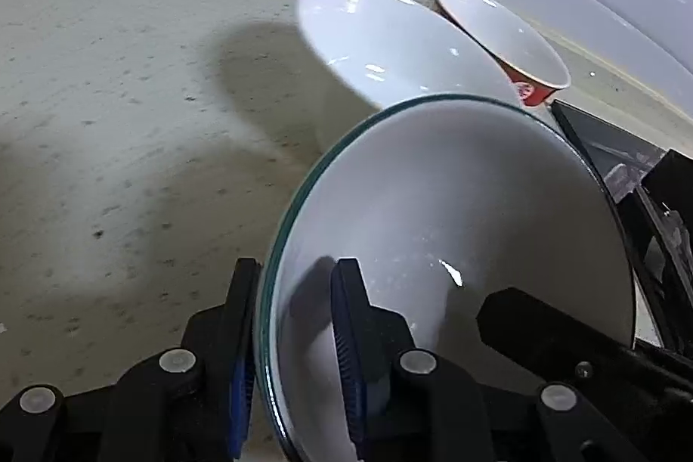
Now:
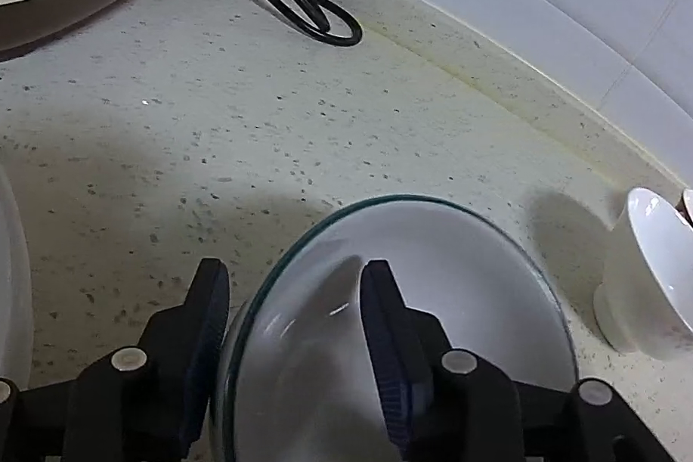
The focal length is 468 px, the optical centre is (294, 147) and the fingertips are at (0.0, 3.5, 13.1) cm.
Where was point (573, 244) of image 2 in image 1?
[279, 72]
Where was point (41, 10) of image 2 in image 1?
out of view
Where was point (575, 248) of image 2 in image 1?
[281, 76]
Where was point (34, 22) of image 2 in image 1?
out of view
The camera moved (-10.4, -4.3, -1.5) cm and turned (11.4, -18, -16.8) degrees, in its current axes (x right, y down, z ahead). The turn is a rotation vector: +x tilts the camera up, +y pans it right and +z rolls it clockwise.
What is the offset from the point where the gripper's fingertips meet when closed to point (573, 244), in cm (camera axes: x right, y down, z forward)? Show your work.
In image 1: (279, 72)
Lens distortion: too large to triangulate
Depth by eye ≈ 26.2 cm
Right of the camera ≈ 18.3 cm
Down from the camera ≈ 6.4 cm
From the fingertips = (right, down, depth) - fingertips = (18.3, 6.4, 26.2) - (0.0, 3.5, 13.1) = (18.3, 2.9, 13.1) cm
Between the fingers? no
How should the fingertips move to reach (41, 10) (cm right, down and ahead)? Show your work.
In image 1: out of view, so can't triangulate
Depth by eye ≈ 18.8 cm
Right of the camera ≈ -11.8 cm
Down from the camera ≈ -6.4 cm
From the fingertips = (right, down, depth) - fingertips = (-11.8, -6.4, 18.8) - (0.0, 3.5, 13.1) = (-11.8, -9.9, 5.7) cm
Between the fingers? no
